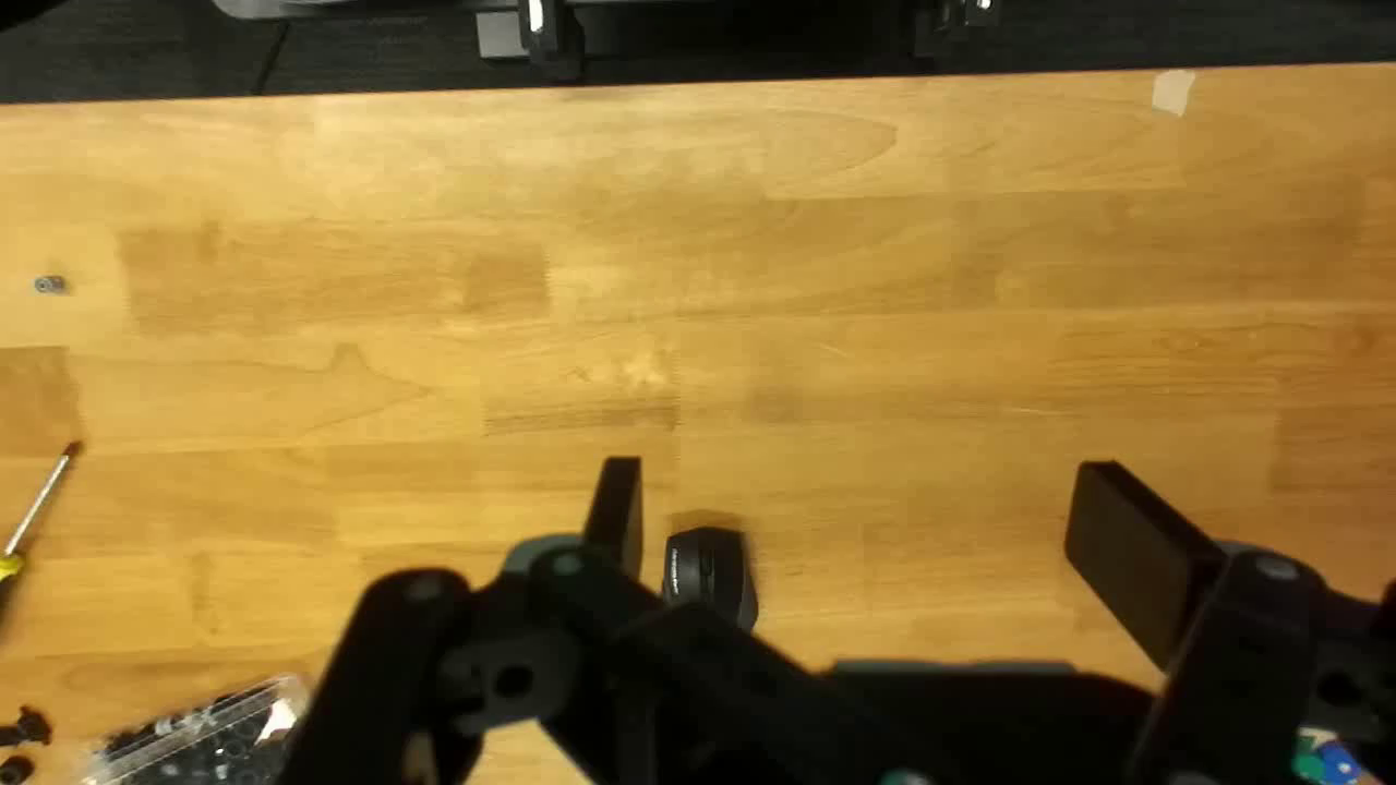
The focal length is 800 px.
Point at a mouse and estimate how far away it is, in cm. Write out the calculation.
Pixel: (705, 552)
Endpoints: (664, 572), (753, 580)
Apparent size = √((753 − 664)² + (580 − 572)²) = 89 px
Physical size ≈ 6.1 cm
Distance = focal length × physical size / apparent size = 800 × 6.1 / 89 = 54.8 cm
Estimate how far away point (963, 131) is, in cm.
50.1
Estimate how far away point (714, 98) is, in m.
0.493
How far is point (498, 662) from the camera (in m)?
0.112
